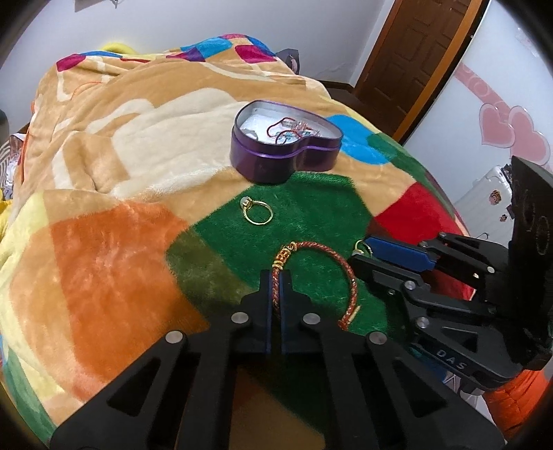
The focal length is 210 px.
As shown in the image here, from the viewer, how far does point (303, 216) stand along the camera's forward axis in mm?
151

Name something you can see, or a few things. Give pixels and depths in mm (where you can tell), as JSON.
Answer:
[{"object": "open purple heart-shaped tin", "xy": [287, 156], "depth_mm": 148}, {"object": "colourful plush blanket", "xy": [104, 242], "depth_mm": 99}, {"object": "wooden door", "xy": [415, 52]}, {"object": "white case", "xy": [491, 194]}]

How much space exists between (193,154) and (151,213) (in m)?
0.07

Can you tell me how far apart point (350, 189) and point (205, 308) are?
14.0cm

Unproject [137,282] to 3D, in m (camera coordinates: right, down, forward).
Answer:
(-0.066, 0.028, 0.083)

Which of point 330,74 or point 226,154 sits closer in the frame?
point 226,154

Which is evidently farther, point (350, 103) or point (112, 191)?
point (350, 103)

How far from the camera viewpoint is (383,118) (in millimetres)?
1594

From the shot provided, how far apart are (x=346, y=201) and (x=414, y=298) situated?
0.10 metres

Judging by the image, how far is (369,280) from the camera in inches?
4.95

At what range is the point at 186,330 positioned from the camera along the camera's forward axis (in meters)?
0.08

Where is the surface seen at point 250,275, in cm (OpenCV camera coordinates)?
(-1.5, 3.0, 11.9)

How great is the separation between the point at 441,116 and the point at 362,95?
119.2cm

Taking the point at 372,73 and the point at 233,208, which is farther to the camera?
the point at 372,73

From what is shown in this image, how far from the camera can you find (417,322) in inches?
3.20

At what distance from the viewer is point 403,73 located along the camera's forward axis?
1.21m

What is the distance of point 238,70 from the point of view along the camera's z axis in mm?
276

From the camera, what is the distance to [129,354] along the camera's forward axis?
61 millimetres
